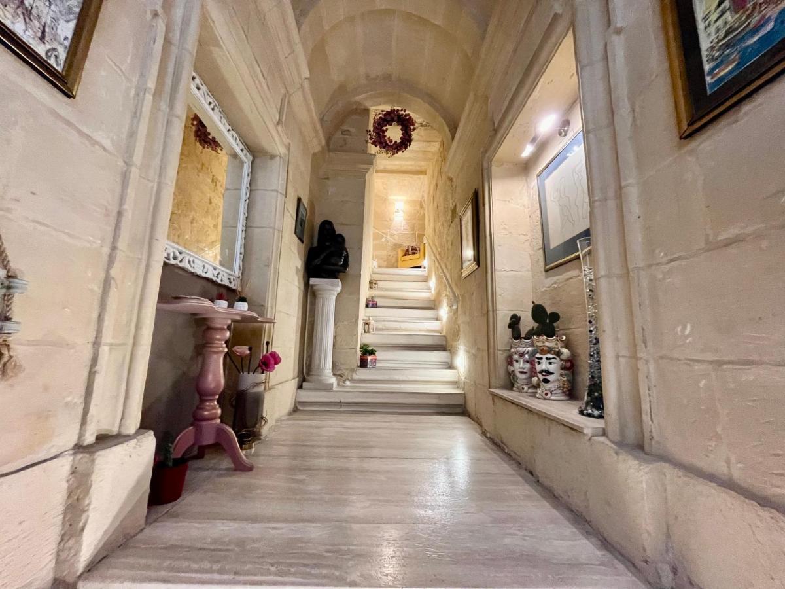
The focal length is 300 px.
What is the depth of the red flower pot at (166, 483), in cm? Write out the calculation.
Edges: (167, 464), (167, 504)
Real size ≈ 15.4 cm
Size in pixels = 504 - 464 = 40 px
Depth = focal length · real size / size in pixels = 300 · 15.4 / 40 = 115.5 cm
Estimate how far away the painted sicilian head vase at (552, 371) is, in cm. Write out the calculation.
Edges: (553, 336), (554, 400)
Real size ≈ 35.4 cm
Size in pixels = √((554 - 553)² + (400 - 336)²) = 64 px
Depth = focal length · real size / size in pixels = 300 · 35.4 / 64 = 165.9 cm
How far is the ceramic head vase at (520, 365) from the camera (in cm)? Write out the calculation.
Edges: (521, 338), (522, 392)
Real size ≈ 33.4 cm
Size in pixels = √((522 - 521)² + (392 - 338)²) = 54 px
Depth = focal length · real size / size in pixels = 300 · 33.4 / 54 = 185.6 cm
